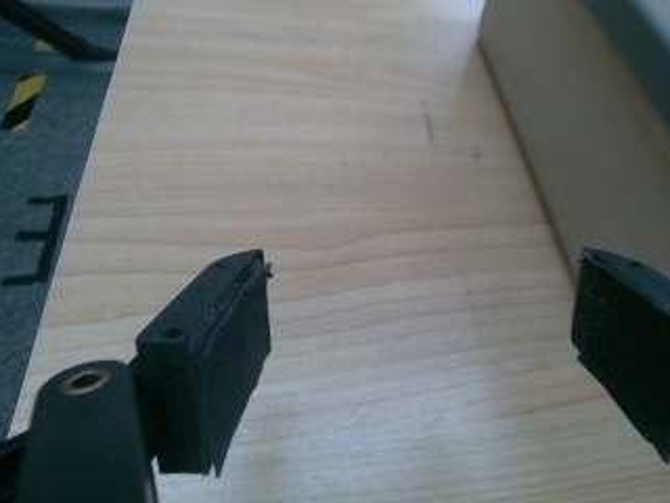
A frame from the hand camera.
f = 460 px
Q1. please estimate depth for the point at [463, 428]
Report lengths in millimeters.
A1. 140

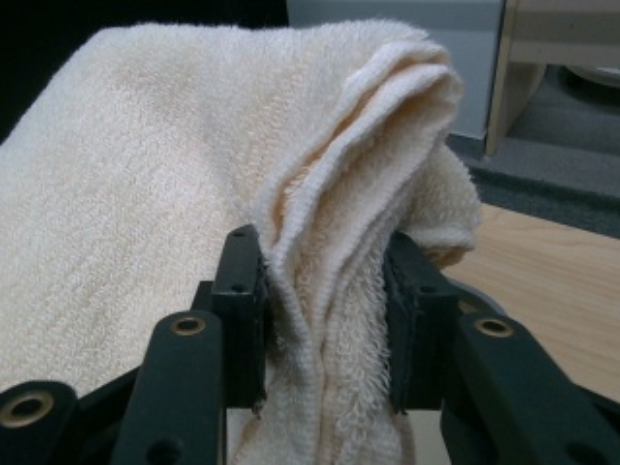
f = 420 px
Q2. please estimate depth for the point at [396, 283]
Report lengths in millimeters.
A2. 80

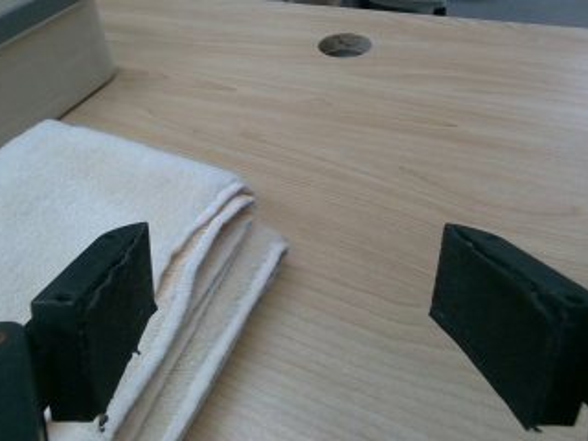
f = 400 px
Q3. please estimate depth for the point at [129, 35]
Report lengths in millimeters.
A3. 425

